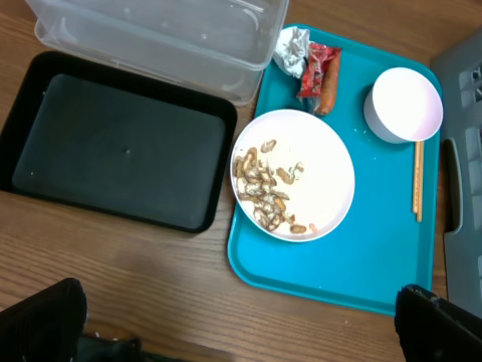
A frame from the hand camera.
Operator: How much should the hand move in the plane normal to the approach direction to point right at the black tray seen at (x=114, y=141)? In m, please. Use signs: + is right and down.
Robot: -0.17, 0.07
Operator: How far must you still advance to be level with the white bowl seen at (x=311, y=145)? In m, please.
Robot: 0.38
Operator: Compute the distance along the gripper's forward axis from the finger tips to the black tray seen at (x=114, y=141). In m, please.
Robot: 0.35
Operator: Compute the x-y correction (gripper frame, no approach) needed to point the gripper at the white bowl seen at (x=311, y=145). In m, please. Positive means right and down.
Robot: 0.10, 0.09
